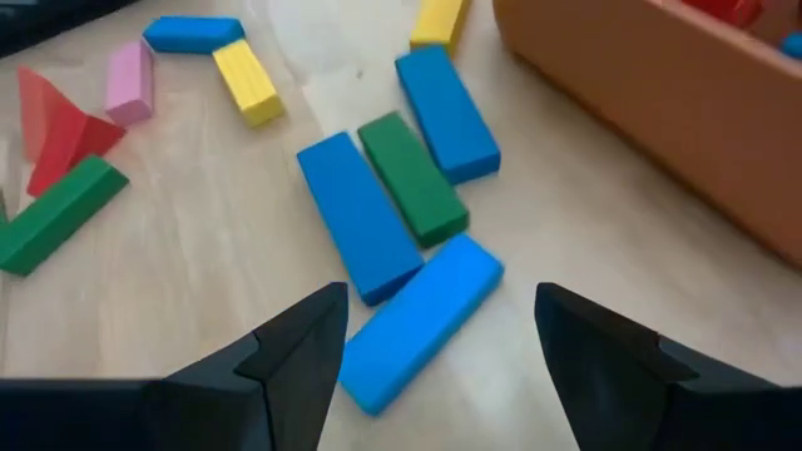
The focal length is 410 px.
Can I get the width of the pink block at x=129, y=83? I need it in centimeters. 2.9 centimeters.
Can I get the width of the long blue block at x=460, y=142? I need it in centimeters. 3.0 centimeters.
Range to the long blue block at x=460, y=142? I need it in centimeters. 19.6 centimeters.
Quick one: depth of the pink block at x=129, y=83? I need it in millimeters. 272 millimeters.
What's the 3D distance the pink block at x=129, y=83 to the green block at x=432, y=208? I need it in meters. 0.236 meters.
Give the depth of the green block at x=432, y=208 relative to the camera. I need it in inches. 7.0 inches.
